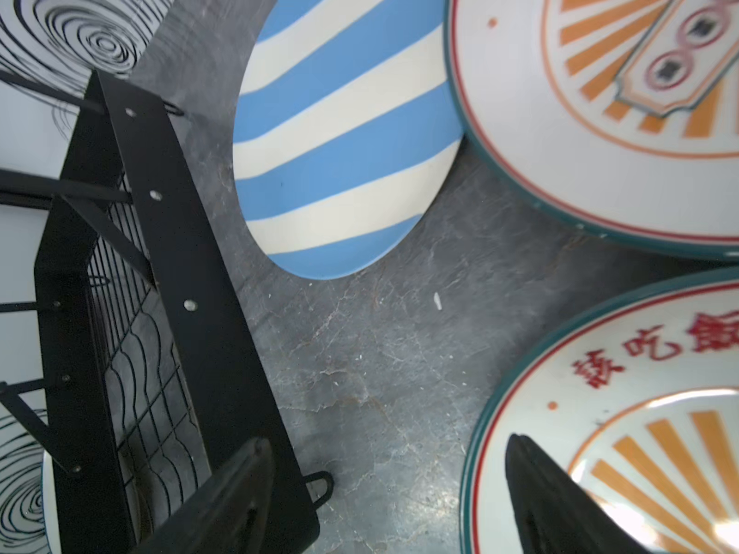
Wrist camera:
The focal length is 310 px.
Q: Which sits further from the lens, pixel (227, 86) or pixel (283, 331)? Tell me briefly.
A: Pixel (227, 86), by depth.
Q: Which is the more distant of pixel (313, 115) and pixel (563, 367)? Answer in a sentence.
A: I'd go with pixel (313, 115).
Q: Estimate depth: pixel (627, 220). No need to be exact. Answer in a sentence.
A: The depth is 10 centimetres.
Q: If I'm looking through this camera, how far away is pixel (213, 389)? No need to be exact. Tell me briefly.
A: Looks like 19 centimetres.
